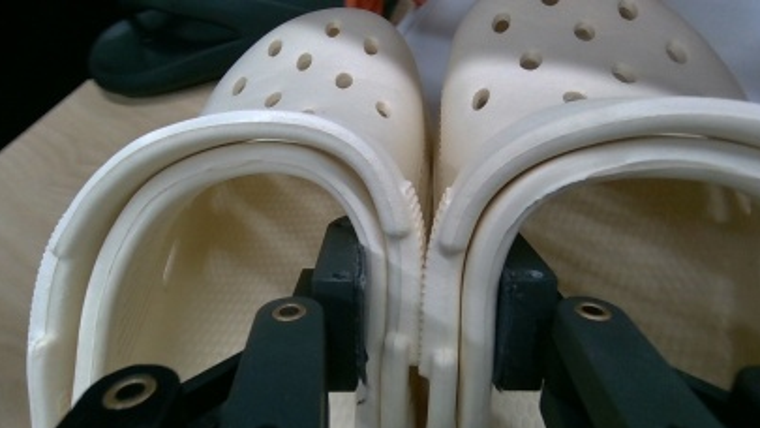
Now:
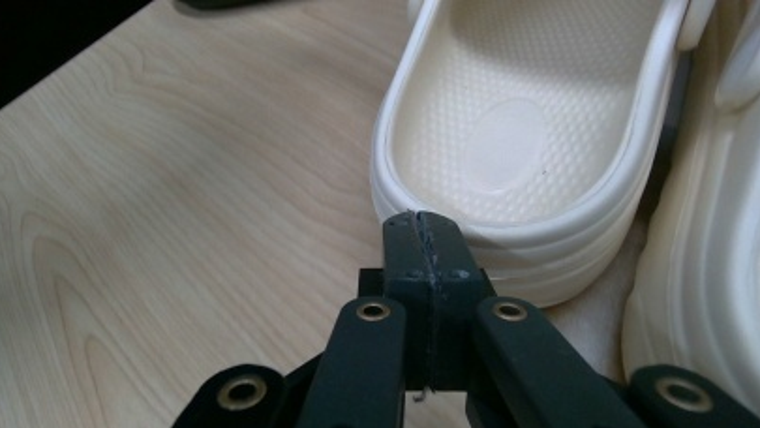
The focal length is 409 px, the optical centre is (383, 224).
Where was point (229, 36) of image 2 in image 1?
[160, 124]
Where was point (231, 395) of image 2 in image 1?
on the gripper
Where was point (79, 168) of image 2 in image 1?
[24, 268]
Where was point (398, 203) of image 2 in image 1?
hidden
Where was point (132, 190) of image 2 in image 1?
hidden
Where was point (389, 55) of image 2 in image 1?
hidden
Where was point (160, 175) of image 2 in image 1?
hidden
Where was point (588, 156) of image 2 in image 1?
hidden
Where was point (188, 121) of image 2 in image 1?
hidden
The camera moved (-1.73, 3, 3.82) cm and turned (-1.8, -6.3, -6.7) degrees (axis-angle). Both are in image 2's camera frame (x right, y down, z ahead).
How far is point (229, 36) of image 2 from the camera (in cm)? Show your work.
Match in image 1: (160, 124)
Lens distortion: small
Without the rotation = (160, 124) rotated by (1.8, 6.3, 6.7) degrees = (227, 94)
Shift in y = 94 - 36 = 58 px
Pixels from centre = 94 - 224 = -130 px
Depth = (focal length * move down - pixels from centre * move ahead) / shift = (409 * 3 - (-130) * 3.82) / 58 = (1227 - (-496.6)) / 58 = 1723.6 / 58 = 29.7 cm
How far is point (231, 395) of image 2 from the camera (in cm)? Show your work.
Match in image 1: it moves with the camera, so can't triangulate
Depth ~ 5.8 cm
